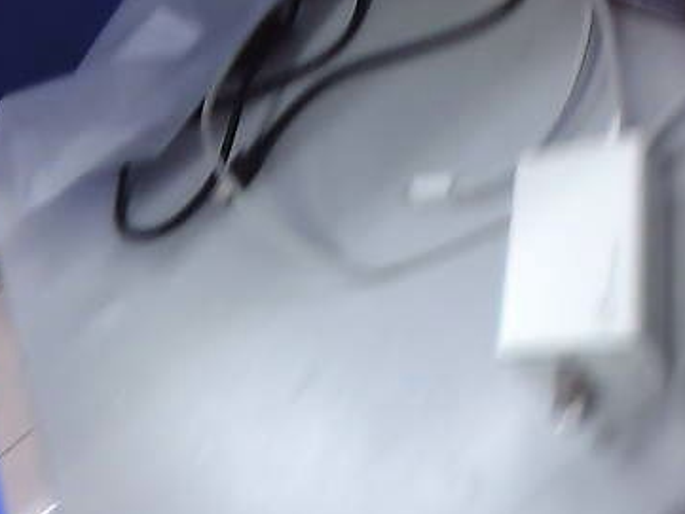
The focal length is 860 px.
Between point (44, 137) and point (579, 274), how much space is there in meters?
0.257

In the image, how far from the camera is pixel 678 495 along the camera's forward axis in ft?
0.754

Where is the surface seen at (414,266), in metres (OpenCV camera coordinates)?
(0.027, 0.004, 0.321)

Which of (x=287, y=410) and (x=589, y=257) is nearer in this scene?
(x=589, y=257)

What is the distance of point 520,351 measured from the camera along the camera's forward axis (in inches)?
9.61

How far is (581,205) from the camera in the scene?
0.833ft

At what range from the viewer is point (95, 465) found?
364 millimetres

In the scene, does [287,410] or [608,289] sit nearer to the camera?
[608,289]

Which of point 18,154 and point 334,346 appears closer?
point 334,346

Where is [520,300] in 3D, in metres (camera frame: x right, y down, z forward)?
(0.052, 0.013, 0.251)

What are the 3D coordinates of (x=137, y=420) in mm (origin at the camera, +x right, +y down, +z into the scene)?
(-84, 67, 364)

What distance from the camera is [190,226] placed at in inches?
16.08

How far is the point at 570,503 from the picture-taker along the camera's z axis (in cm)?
24.6

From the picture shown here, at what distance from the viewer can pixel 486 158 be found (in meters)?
0.326

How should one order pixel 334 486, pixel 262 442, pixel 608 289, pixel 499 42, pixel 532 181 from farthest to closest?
1. pixel 499 42
2. pixel 262 442
3. pixel 334 486
4. pixel 532 181
5. pixel 608 289

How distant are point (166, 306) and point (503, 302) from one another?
18.6 centimetres

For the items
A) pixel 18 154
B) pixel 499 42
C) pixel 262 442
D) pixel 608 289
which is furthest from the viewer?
pixel 18 154

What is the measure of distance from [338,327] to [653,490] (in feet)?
0.439

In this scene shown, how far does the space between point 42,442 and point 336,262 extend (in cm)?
15.8

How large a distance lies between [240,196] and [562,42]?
0.159 m

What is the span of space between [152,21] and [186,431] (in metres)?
0.211

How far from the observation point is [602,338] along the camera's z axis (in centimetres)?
23.0

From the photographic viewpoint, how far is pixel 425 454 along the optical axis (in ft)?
0.919
